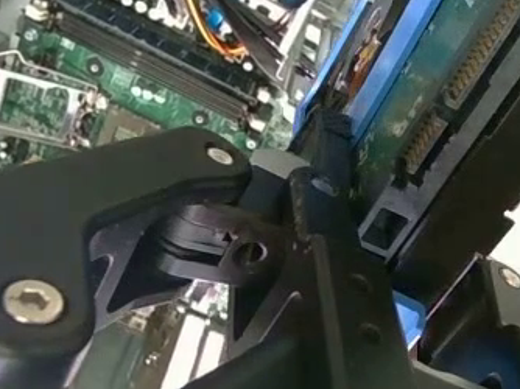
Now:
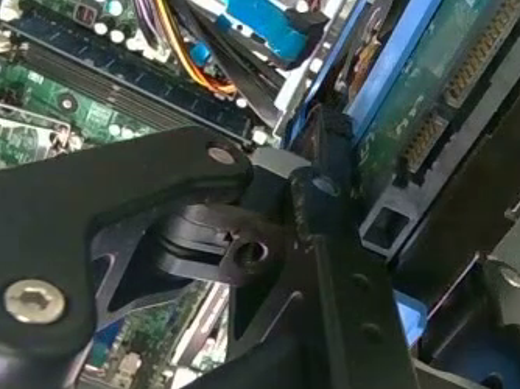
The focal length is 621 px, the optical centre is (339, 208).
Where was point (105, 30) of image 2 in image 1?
[130, 1]
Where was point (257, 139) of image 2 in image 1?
[262, 98]
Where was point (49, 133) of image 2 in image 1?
[78, 93]
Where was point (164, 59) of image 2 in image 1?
[181, 27]
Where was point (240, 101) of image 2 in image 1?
[247, 64]
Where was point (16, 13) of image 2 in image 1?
out of view
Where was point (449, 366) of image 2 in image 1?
on the gripper
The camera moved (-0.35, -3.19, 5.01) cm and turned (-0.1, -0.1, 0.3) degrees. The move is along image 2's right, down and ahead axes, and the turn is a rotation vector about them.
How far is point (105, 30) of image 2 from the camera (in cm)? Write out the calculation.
Same point in image 1: (130, 1)
Lens distortion: small
Corrected for the turn = (130, 1) rotated by (0.1, 0.1, -0.3) degrees = (130, 1)
Disparity in y = 1 - 30 = -29 px
Pixels from centre = 1 - 208 = -207 px
Depth = (focal length * move down - pixels from centre * move ahead) / disparity = (621 * (-3.19) - (-207) * 5.01) / (-29) = (-1980.99 - (-1037.07)) / (-29) = -943.92 / (-29) = 32.5 cm
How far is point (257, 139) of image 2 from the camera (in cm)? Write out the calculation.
Same point in image 1: (262, 98)
Lens distortion: small
Corrected for the turn = (262, 98) rotated by (0.1, 0.1, -0.3) degrees = (262, 97)
Disparity in y = 97 - 139 = -42 px
Pixels from centre = 97 - 208 = -111 px
Depth = (focal length * move down - pixels from centre * move ahead) / disparity = (621 * (-3.19) - (-111) * 5.01) / (-42) = (-1980.99 - (-556.11)) / (-42) = -1424.88 / (-42) = 33.9 cm
